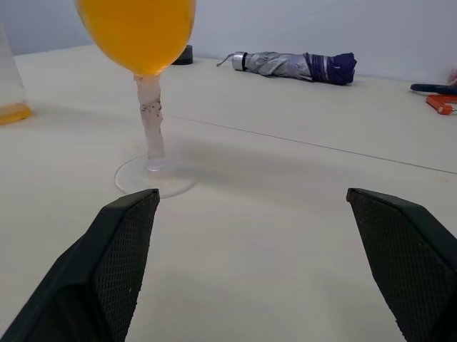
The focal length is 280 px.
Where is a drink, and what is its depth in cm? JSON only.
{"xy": [143, 35], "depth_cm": 16.4}
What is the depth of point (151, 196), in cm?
9.6
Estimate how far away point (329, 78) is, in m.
0.506
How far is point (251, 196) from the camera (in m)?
0.210
